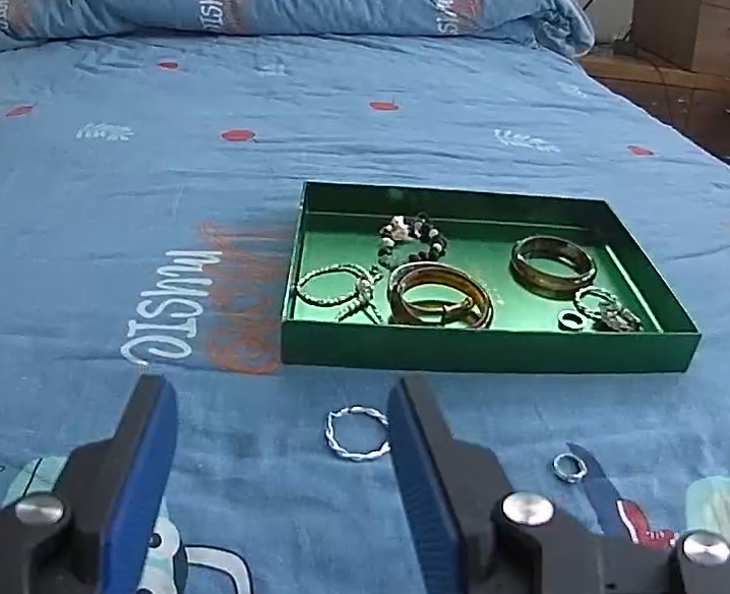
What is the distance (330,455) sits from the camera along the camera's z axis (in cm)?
35.1

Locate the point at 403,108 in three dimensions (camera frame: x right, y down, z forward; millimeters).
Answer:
(61, -282, 911)

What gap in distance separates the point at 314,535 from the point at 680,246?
47.9cm

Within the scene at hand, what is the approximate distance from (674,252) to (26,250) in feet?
2.034

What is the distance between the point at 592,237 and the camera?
585 mm

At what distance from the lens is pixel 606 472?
1.131 feet

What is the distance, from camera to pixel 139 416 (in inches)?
4.04

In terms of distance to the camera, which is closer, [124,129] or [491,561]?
[491,561]

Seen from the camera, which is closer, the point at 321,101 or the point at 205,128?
the point at 205,128

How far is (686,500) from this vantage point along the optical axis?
32.7 centimetres

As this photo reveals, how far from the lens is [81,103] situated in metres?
0.858

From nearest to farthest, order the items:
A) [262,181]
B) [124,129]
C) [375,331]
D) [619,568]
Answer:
[619,568] → [375,331] → [262,181] → [124,129]

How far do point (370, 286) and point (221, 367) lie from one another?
0.137 m

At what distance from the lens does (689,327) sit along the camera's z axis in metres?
0.421

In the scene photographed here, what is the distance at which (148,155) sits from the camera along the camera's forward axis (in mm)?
692

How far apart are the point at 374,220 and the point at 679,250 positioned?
1.031 feet

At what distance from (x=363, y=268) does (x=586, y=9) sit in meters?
1.851

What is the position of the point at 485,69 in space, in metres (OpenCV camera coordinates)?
(0.249, -0.443, 1.170)

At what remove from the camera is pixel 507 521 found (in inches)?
3.20

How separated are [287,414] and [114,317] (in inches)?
6.21

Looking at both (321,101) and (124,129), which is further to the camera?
(321,101)

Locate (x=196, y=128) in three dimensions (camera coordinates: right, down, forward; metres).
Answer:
(-0.217, -0.217, 0.768)

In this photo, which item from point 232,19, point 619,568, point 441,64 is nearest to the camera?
point 619,568
